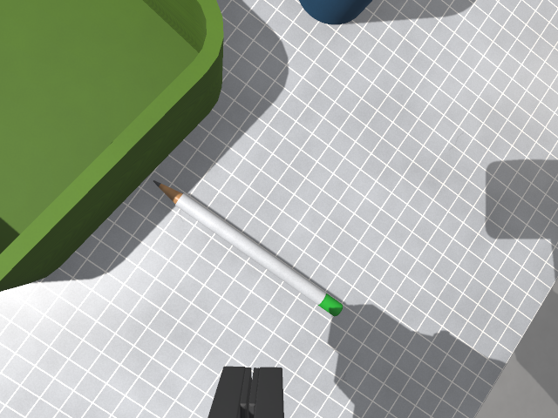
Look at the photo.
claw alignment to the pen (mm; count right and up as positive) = -9, 9
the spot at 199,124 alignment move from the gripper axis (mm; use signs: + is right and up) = -42, 76
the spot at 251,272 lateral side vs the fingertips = left
